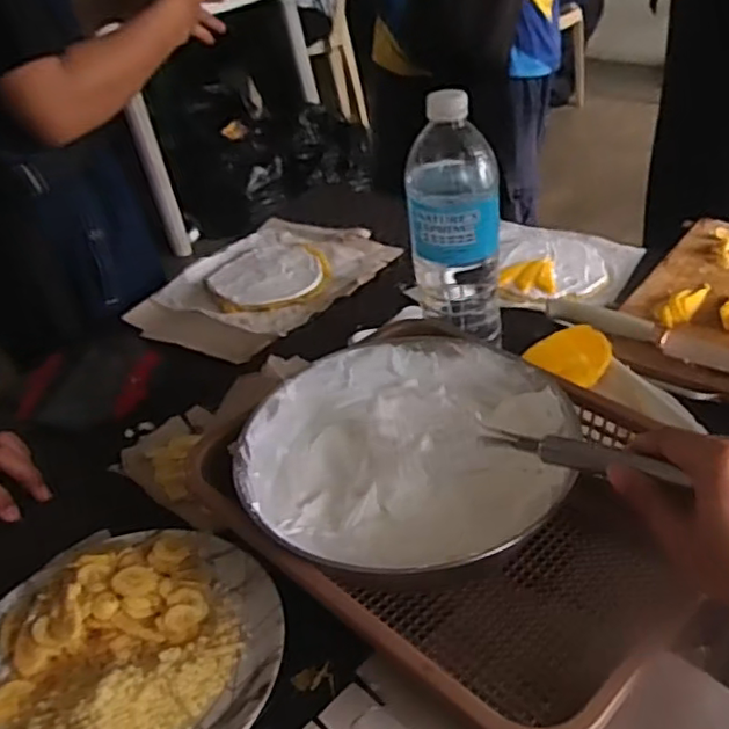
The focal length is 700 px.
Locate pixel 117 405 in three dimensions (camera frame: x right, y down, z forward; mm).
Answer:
(-234, 45, 723)

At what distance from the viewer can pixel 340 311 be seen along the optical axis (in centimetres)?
80.8

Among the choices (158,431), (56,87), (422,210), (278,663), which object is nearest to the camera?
(278,663)

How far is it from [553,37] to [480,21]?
177 mm

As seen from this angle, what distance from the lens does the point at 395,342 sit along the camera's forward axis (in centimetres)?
59.0

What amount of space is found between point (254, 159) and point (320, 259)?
148.2 cm

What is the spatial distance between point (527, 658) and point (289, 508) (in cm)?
19.7

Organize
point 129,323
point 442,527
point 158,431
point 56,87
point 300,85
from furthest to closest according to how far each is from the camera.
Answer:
point 300,85 → point 129,323 → point 56,87 → point 158,431 → point 442,527

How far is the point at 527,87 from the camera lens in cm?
130.8

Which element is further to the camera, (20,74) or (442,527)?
(20,74)

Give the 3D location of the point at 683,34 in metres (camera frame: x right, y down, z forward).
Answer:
(0.392, -0.397, 0.879)

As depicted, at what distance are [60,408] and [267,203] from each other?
1.68 metres

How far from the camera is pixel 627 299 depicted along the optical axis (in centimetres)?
74.4

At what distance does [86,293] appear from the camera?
0.85 metres

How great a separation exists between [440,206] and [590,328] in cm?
19.8

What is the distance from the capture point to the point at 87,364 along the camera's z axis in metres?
0.75

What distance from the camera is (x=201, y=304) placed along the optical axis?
843 millimetres

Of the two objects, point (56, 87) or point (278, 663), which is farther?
point (56, 87)

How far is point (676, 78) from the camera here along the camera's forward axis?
0.91 m

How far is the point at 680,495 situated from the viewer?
0.35 metres

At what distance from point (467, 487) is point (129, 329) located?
0.47 meters

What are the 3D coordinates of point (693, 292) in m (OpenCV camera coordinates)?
(0.347, -0.075, 0.715)
